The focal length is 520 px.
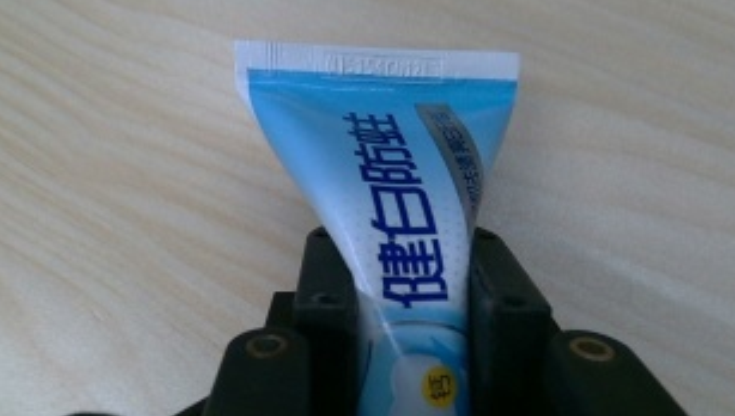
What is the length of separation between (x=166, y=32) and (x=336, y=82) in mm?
74

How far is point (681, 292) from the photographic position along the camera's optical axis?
0.119 m

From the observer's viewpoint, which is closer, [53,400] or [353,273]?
[353,273]

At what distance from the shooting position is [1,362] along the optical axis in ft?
0.413

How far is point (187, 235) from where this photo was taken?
0.427 ft

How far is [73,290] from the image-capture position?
0.423 feet

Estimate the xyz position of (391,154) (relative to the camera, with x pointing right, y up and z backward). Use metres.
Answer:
(0.004, 0.009, -0.088)

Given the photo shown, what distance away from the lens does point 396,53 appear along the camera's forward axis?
0.109 meters

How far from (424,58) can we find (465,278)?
5.0cm

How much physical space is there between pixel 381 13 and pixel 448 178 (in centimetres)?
7.3

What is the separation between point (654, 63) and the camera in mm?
132

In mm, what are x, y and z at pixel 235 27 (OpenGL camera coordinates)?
(-36, 50, -144)

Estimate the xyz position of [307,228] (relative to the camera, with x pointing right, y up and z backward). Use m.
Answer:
(-0.015, -0.005, -0.128)

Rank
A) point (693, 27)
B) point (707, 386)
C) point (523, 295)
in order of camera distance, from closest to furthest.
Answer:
point (523, 295)
point (707, 386)
point (693, 27)

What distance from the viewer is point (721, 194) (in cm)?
12.3

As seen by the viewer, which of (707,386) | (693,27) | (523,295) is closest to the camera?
(523,295)

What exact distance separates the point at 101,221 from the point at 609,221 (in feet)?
0.414

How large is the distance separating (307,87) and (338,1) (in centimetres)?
5.9

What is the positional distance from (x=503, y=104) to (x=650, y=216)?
5.0 cm

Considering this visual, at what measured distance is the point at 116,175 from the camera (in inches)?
5.34

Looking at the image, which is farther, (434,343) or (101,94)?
(101,94)

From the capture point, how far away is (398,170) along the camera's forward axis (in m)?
0.086

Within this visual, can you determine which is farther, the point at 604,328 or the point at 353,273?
the point at 604,328
